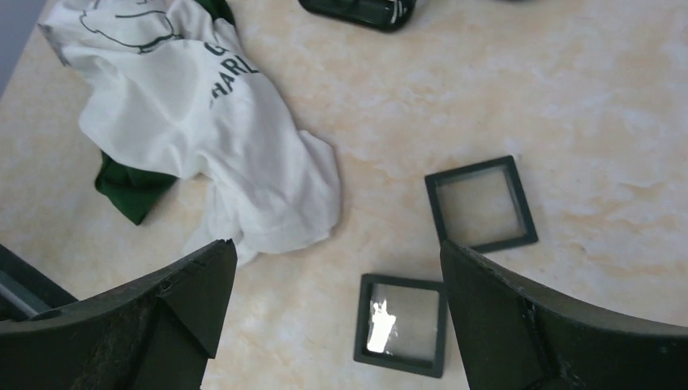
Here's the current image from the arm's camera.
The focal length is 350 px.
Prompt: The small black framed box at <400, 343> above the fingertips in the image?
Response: No.

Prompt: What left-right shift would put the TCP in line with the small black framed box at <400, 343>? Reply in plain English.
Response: About 4.9 cm right, I think.

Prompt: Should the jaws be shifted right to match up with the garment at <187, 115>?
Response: no

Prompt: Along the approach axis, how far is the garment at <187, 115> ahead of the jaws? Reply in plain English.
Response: It's 25.1 cm.

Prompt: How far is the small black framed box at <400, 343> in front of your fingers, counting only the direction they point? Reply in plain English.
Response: It's 1.2 cm.

